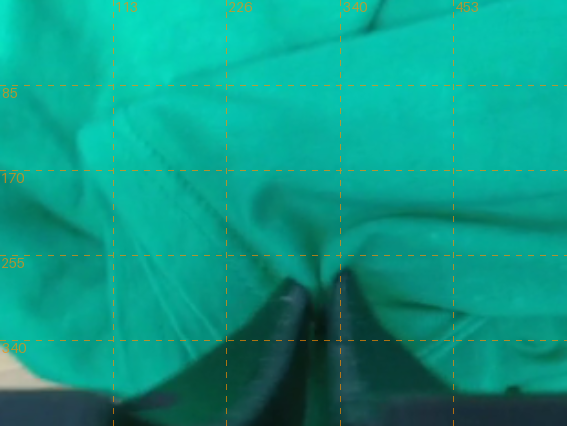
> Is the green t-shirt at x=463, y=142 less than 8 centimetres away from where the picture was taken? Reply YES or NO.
NO
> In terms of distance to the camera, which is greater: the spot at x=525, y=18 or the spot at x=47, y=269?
spot at x=47, y=269
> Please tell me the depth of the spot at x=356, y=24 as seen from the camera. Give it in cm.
15.3
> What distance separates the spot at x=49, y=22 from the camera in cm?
18.7
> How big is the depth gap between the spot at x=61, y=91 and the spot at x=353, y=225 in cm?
3.4
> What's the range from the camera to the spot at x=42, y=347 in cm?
18.8
